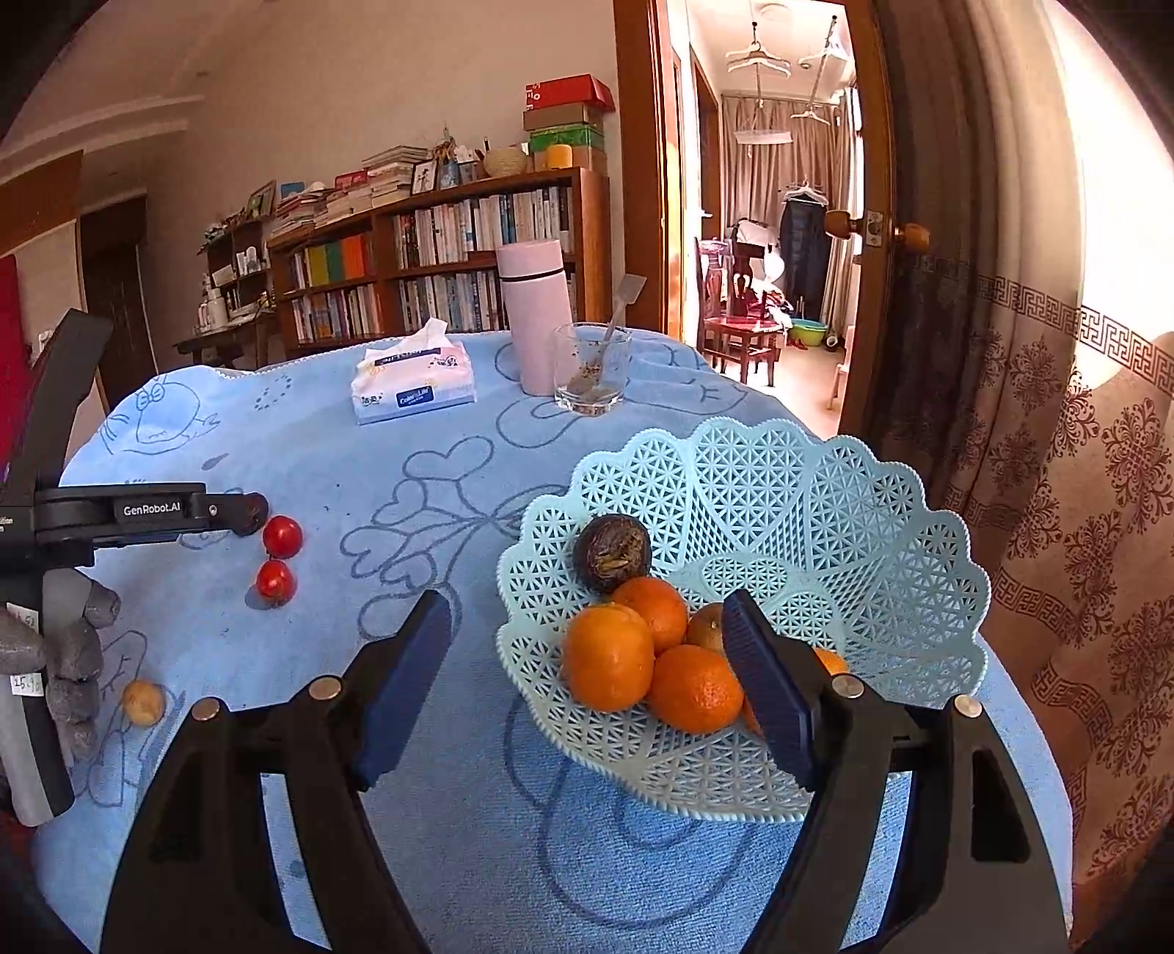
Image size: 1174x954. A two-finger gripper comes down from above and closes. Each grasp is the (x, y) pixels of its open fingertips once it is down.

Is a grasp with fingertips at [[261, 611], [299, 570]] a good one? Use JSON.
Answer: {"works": true}

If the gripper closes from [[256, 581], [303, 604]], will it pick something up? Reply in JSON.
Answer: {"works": true}

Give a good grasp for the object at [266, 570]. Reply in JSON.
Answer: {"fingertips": [[261, 620], [298, 562]]}

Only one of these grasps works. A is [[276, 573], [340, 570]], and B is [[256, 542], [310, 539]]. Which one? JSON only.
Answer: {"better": "B", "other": "misses"}

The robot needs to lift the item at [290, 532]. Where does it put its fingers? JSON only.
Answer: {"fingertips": [[259, 541], [310, 536]]}

